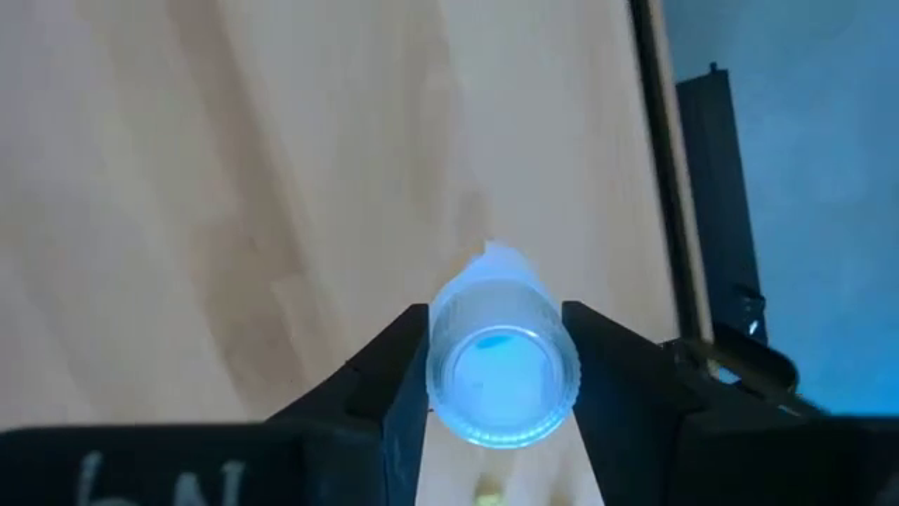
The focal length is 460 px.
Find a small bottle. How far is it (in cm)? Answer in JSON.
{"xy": [503, 366], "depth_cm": 8.8}
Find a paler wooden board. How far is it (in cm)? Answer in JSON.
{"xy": [273, 153], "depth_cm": 23.1}
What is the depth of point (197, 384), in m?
0.298
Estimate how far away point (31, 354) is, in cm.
28.5
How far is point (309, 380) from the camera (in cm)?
30.3
